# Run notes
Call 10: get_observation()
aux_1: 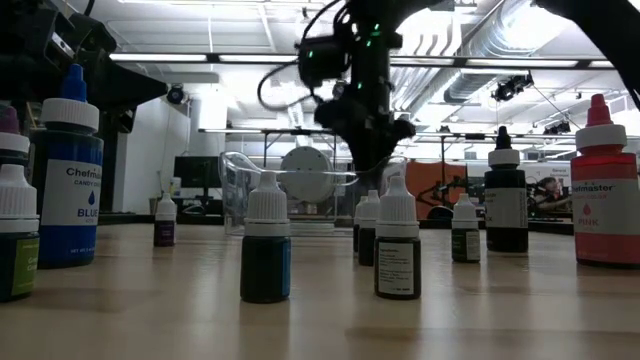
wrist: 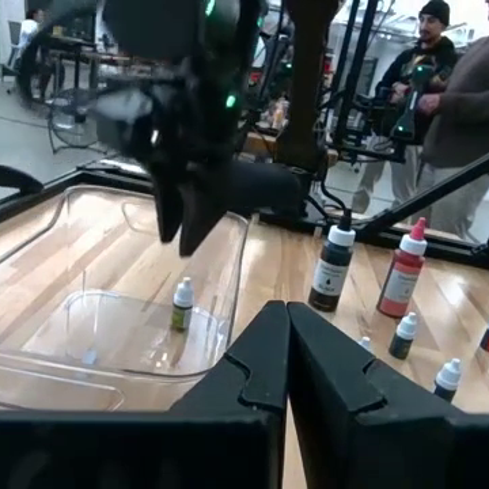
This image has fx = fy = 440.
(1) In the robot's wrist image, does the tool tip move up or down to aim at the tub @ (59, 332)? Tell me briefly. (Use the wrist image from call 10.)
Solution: Looks like down.
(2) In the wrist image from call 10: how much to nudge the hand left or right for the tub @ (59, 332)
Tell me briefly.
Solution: About 18.1 cm left, I think.
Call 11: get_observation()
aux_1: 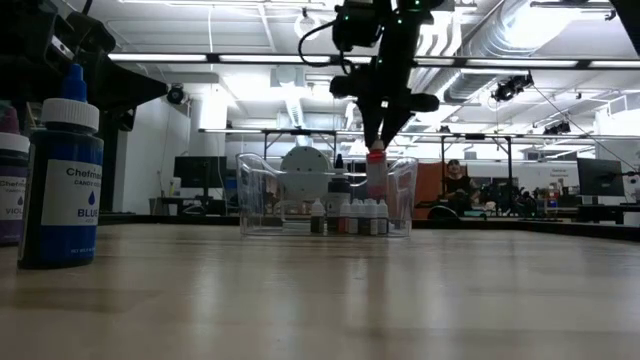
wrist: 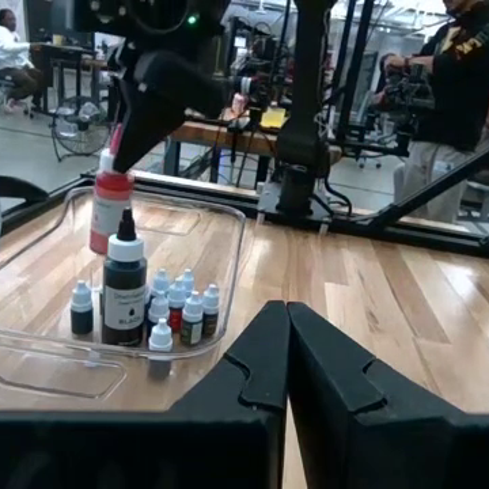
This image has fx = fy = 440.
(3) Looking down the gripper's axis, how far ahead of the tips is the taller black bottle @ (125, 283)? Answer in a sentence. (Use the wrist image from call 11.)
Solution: The taller black bottle @ (125, 283) is 23.6 cm ahead.
